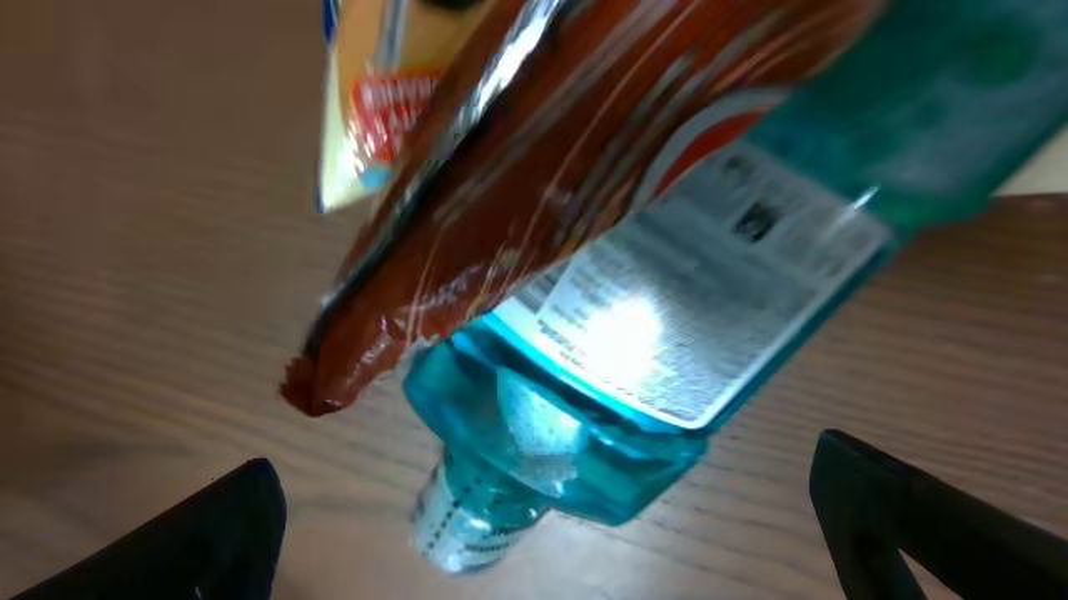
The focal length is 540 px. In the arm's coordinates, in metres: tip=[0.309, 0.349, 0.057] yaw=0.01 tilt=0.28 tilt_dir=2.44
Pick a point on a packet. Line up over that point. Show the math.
Packet: at (609, 100)
Going straight down, the gripper lands at: (553, 427)
Error right in the image ~ 0.011 m
Error up in the image ~ 0.066 m
Image right, in the arm's axes = (cos(yaw), sin(yaw)) = (cos(0.01), sin(0.01)) = (1.000, 0.010)
Image up, in the arm's axes = (-sin(yaw), cos(yaw)) = (-0.010, 1.000)
Move = error right * image right + error up * image up = 0.011 * (1.000, 0.010) + 0.066 * (-0.010, 1.000) = (0.010, 0.066) m
Goal = tip + move = (0.309, 0.349) + (0.010, 0.066) = (0.319, 0.415) m
Length of the move = sqrt(0.010**2 + 0.066**2) = 0.067 m
Lined up before the move (within 0.02 m)? 0.067 >= 0.02, so no
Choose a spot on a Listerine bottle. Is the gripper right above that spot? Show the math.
Listerine bottle: at (579, 390)
Going straight down, the gripper lands at: (553, 427)
Error right in the image ~ 0.005 m
Error up in the image ~ 0.009 m
Image right, in the arm's axes = (cos(yaw), sin(yaw)) = (cos(0.01), sin(0.01)) = (1.000, 0.010)
Image up, in the arm's axes = (-sin(yaw), cos(yaw)) = (-0.010, 1.000)
Move = error right * image right + error up * image up = 0.005 * (1.000, 0.010) + 0.009 * (-0.010, 1.000) = (0.005, 0.009) m
Goal = tip + move = (0.309, 0.349) + (0.005, 0.009) = (0.314, 0.358) m
Length of the move = sqrt(0.005**2 + 0.009**2) = 0.010 m
Lined up (within 0.02 m)? 0.010 < 0.02, so yes
